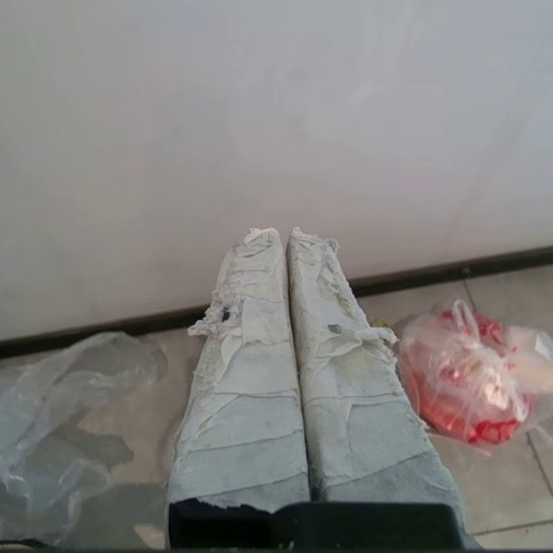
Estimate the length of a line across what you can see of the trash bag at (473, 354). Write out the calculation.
Physical size ≈ 18.9 cm
Opposite edges: (449, 306), (514, 435)
Size in pixels = √((514 − 449)² + (435 − 306)²) = 144 px
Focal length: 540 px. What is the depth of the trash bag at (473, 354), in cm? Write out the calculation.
Depth = focal length × physical size / size in pixels = 540 × 18.9 / 144 = 70.9 cm
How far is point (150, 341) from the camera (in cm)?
86.6
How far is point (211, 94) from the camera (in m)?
0.499
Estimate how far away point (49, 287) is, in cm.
73.3
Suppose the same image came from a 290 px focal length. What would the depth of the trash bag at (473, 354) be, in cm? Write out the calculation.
Depth = focal length × physical size / size in pixels = 290 × 18.9 / 144 = 38.1 cm
